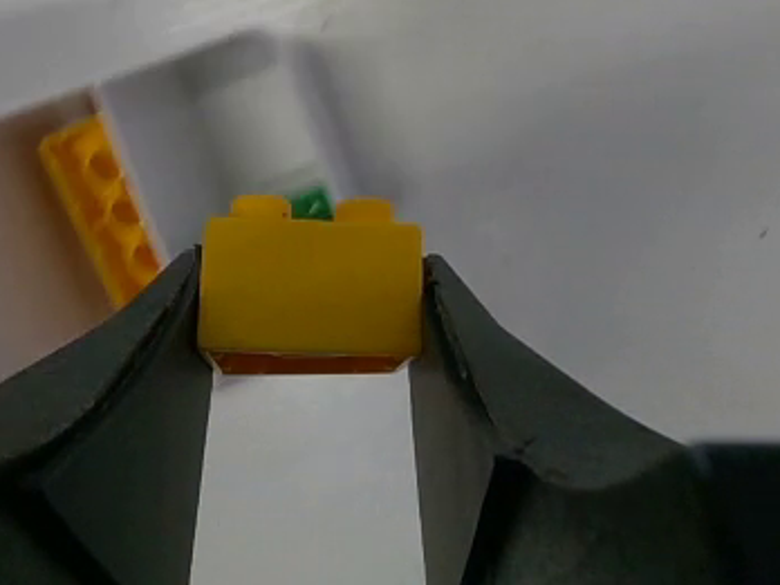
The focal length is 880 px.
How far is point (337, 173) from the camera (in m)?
0.324
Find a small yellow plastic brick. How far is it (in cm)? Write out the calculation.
Position in the image: (296, 294)
Edges: (200, 285), (420, 285)
Size in the image = 420 - 200 = 220 px
Actual size ≈ 3.2 cm
Distance = focal length * actual size / size in the image = 880 * 3.2 / 220 = 12.8 cm
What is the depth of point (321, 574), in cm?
35.0
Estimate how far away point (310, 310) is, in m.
0.125
